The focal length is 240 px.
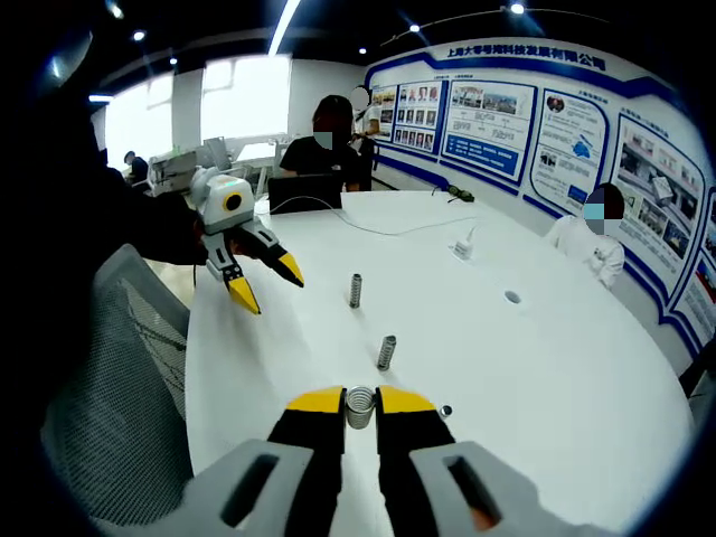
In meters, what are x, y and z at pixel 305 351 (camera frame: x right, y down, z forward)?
(-0.073, 0.098, 0.292)

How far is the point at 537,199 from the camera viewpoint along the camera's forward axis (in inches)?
63.36

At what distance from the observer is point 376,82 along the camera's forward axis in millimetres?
3232

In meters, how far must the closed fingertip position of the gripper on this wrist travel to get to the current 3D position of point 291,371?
0.17

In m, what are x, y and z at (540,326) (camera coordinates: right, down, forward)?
(0.354, 0.098, 0.360)

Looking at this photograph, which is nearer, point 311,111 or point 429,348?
point 429,348

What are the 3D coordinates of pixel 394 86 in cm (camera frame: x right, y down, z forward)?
(52.7, -308.4, 288.2)

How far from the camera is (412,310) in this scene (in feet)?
1.23

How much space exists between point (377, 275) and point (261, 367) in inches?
10.50

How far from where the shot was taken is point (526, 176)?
164.1 cm

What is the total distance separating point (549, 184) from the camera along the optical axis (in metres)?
1.44

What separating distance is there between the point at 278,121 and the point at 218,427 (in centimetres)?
462.4

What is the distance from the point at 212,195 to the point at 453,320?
0.39 meters

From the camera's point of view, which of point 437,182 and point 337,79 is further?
point 337,79

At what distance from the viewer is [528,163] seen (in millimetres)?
1572

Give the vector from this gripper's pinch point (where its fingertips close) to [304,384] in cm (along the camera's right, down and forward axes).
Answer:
(-7.1, 6.6, 12.7)

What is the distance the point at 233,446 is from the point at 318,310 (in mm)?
234

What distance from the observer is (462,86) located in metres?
1.86

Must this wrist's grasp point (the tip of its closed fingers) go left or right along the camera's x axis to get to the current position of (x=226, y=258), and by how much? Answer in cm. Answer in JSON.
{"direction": "left", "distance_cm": 16.7}

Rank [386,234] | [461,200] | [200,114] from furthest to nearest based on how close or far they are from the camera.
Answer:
1. [200,114]
2. [461,200]
3. [386,234]

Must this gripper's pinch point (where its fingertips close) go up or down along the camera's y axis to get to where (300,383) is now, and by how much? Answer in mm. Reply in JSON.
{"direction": "down", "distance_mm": 65}

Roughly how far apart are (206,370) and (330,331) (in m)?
0.18

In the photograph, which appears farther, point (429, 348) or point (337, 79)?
point (337, 79)

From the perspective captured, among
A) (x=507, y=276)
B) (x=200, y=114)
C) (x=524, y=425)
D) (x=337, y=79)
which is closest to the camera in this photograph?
(x=524, y=425)

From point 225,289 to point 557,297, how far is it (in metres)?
0.74

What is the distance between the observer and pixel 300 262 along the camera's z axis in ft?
1.51

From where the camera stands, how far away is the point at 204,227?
0.815 feet
